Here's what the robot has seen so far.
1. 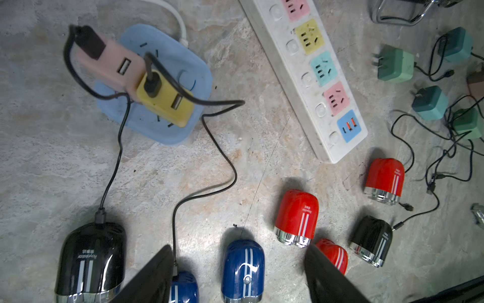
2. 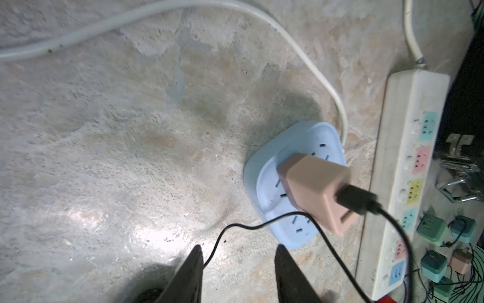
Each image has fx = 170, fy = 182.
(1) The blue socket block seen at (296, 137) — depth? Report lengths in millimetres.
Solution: 141
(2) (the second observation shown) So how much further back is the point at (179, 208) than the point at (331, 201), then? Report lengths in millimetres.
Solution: 43
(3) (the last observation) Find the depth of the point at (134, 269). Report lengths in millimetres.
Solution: 137
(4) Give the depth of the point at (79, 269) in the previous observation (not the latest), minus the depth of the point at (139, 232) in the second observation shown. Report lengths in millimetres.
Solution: 28
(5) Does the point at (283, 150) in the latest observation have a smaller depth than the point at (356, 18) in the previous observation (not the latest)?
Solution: Yes.
